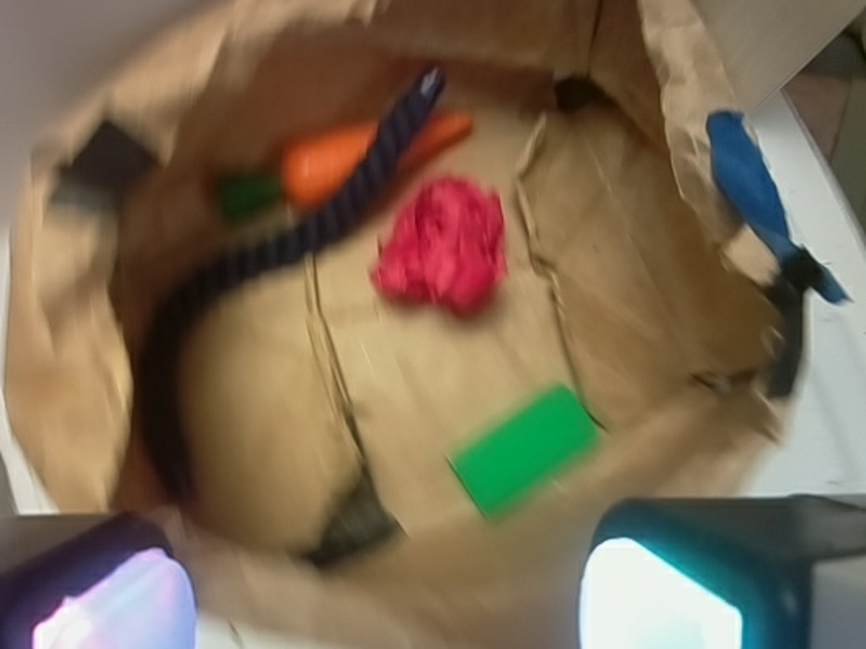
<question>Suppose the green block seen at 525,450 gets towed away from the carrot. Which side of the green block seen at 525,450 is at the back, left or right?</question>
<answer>left</answer>
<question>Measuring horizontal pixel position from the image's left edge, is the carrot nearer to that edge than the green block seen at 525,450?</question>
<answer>yes</answer>
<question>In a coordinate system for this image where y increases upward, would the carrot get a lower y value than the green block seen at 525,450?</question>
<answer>no</answer>
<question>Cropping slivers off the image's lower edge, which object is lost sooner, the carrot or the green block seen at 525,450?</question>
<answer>the green block</answer>
